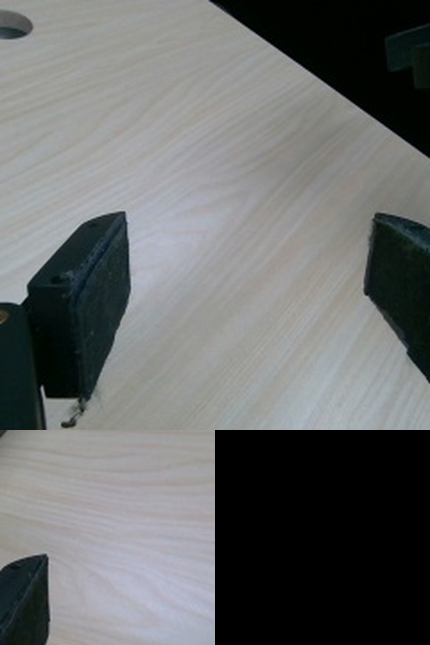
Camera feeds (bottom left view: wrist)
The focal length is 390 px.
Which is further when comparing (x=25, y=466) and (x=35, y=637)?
(x=25, y=466)

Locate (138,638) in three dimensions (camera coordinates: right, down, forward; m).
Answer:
(0.019, 0.062, 0.237)

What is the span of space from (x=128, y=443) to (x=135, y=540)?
0.362ft

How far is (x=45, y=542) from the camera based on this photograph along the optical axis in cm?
31.9

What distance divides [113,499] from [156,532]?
0.056 m

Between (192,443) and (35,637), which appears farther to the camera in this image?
(192,443)

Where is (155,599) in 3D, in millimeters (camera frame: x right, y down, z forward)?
(31, 40, 249)

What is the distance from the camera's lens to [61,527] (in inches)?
12.65

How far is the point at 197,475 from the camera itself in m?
0.297

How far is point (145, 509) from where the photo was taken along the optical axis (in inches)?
11.71

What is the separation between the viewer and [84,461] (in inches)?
14.24

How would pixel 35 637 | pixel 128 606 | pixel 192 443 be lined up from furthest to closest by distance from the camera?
pixel 192 443 → pixel 128 606 → pixel 35 637

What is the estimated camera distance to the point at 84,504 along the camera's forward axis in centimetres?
32.7

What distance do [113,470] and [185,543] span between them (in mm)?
107

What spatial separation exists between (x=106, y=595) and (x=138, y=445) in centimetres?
14.8

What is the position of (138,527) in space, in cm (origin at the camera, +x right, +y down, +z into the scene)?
(2.4, -0.7, 29.0)

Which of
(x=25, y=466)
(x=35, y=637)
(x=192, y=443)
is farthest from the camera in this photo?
(x=25, y=466)

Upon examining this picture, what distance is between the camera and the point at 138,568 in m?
0.268

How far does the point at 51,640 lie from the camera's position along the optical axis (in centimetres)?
26.2

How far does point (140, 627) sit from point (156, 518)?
8.6 centimetres

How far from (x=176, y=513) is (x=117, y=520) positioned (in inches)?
1.83

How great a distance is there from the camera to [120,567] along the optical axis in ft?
0.901
